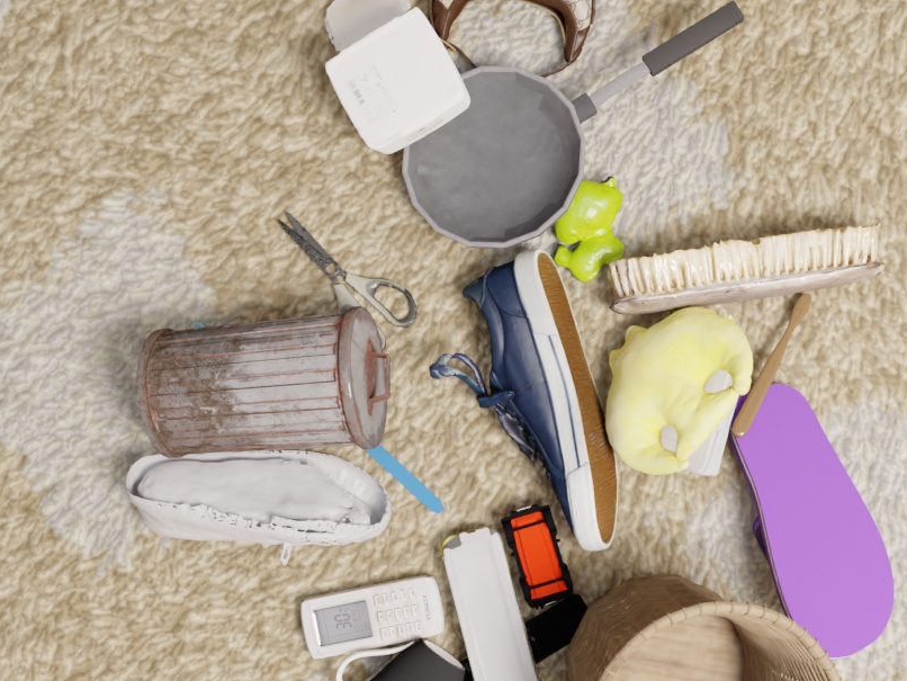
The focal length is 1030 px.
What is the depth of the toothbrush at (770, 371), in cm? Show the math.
Opposite edges: (806, 293), (736, 436)
Real span parallel to the image plane ≈ 15.7 cm
Span in the image = sqrt((806 - 736)^2 + (436 - 293)^2) = 159 px
Depth = focal length * real span / span in the image = 1030 * 15.7 / 159 = 101.7 cm
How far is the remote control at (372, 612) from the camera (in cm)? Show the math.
Opposite edges: (302, 631), (442, 602)
Real span parallel to the image plane ≈ 14.1 cm
Span in the image = sqrt((442 - 302)^2 + (631 - 602)^2) = 143 px
Depth = focal length * real span / span in the image = 1030 * 14.1 / 143 = 101.6 cm
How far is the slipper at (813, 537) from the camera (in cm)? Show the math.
Opposite edges: (769, 386), (865, 647)
Real span parallel to the image plane ≈ 27.2 cm
Span in the image = sqrt((865 - 769)^2 + (647 - 386)^2) = 278 px
Depth = focal length * real span / span in the image = 1030 * 27.2 / 278 = 100.8 cm
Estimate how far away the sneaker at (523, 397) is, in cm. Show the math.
Opposite edges: (500, 264), (592, 551)
Real span parallel to the image plane ≈ 29.1 cm
Span in the image = sqrt((592 - 500)^2 + (551 - 264)^2) = 301 px
Depth = focal length * real span / span in the image = 1030 * 29.1 / 301 = 99.6 cm
